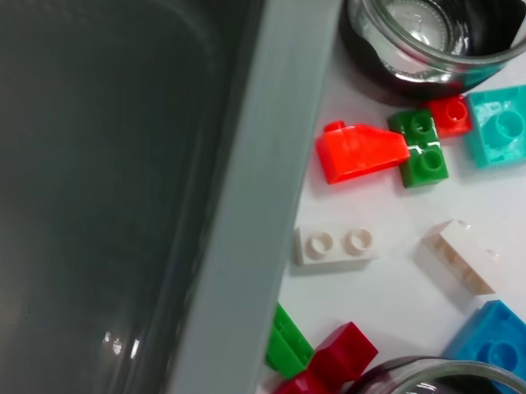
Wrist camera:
Measured side to side, is the red sloped block at x=345, y=354 larger than 12 mm?
Yes
Not the pixel distance, the real one: how far is the green block at x=425, y=169 from the white block at x=321, y=242?
~54 mm
